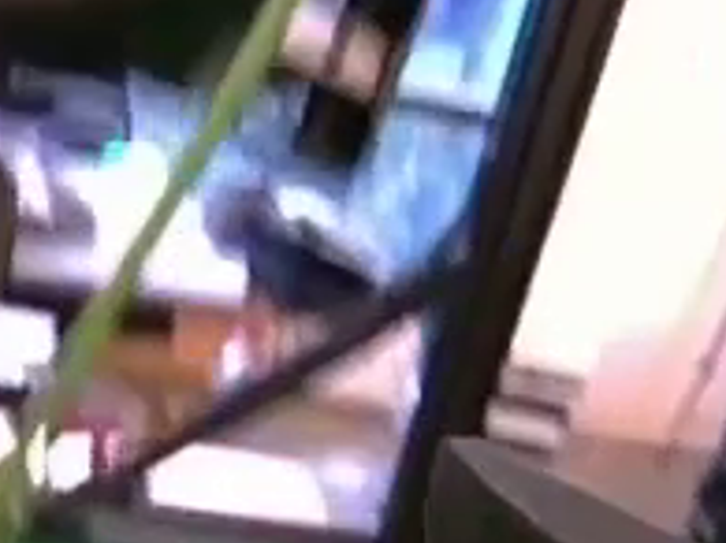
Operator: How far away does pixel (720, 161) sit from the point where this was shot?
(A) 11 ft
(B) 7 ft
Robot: A
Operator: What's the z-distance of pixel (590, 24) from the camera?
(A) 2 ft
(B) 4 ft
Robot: A
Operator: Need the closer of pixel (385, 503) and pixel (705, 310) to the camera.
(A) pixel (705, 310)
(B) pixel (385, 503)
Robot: B
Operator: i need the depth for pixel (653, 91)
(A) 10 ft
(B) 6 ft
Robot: A
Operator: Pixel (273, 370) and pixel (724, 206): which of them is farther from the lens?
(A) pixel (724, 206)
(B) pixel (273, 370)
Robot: A
